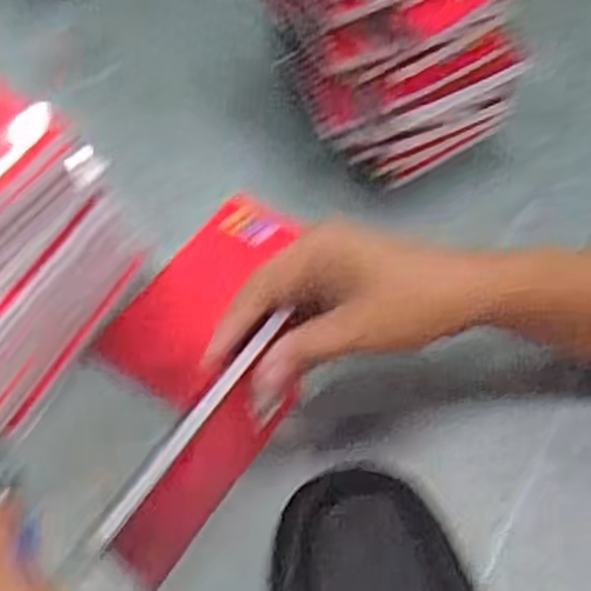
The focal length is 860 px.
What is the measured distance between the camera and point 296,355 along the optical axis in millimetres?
385

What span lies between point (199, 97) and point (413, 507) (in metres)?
0.376

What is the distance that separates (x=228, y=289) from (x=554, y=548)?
227 mm

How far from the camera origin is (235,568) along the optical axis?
403mm

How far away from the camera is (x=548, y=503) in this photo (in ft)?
1.362

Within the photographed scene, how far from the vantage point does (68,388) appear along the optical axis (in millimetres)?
463

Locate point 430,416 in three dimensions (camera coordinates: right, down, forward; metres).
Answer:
(0.071, 0.064, 0.445)

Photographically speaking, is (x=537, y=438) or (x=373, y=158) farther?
(x=373, y=158)

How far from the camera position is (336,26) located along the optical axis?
44.3cm

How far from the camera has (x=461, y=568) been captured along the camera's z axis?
15.70 inches

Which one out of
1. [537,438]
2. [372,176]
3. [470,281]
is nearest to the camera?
[470,281]

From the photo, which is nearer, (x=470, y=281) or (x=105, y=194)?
(x=470, y=281)

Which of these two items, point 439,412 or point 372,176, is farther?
point 372,176

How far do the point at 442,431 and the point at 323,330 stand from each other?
96 mm

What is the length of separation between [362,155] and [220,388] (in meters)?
0.195

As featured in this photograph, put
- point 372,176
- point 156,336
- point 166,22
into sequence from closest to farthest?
point 156,336 < point 372,176 < point 166,22

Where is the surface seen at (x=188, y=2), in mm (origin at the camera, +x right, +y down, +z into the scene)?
(-77, -211, 657)

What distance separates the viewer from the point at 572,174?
20.94 inches

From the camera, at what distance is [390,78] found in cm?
47.0

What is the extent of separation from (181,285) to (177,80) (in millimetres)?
225

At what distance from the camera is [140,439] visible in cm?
44.0

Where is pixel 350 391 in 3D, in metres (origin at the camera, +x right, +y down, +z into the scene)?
(0.029, 0.051, 0.452)

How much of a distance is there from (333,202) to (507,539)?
24.6 centimetres
